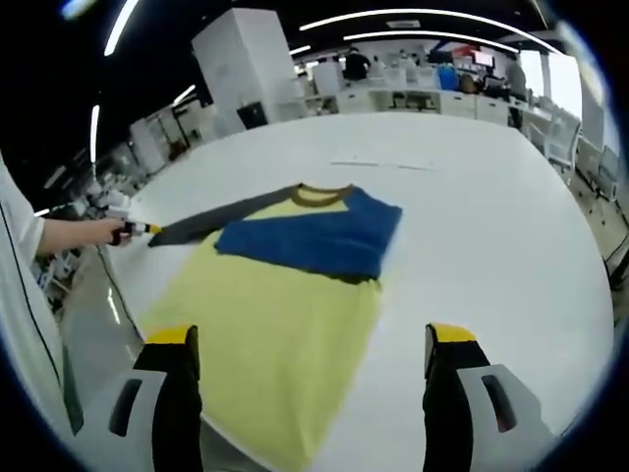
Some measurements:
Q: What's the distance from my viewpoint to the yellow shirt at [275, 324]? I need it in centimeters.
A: 23.4 centimeters
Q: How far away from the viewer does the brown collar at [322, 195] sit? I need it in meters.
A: 0.408 meters
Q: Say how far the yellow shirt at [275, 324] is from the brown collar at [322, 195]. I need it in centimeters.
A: 26.5 centimeters
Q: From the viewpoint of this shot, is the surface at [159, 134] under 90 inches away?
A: No
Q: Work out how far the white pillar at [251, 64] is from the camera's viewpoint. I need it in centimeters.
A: 198.2 centimeters
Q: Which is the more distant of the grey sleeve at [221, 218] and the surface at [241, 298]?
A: The grey sleeve at [221, 218]
